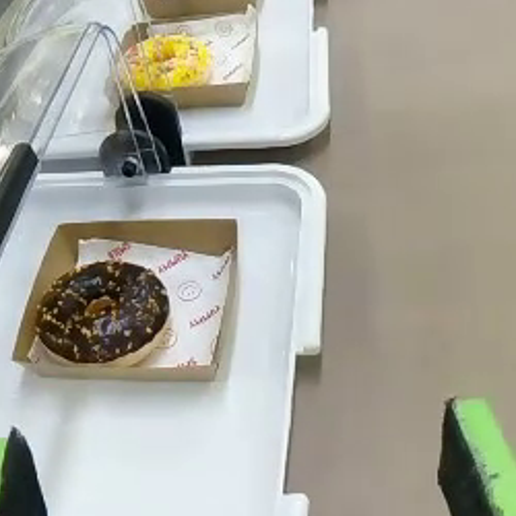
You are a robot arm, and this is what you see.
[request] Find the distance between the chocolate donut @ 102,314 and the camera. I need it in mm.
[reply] 507 millimetres
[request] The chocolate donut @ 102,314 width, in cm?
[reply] 9.0 centimetres
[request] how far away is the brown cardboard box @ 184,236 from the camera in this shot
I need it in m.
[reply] 0.560 metres
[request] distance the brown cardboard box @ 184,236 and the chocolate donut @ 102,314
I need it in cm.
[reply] 9.4 centimetres
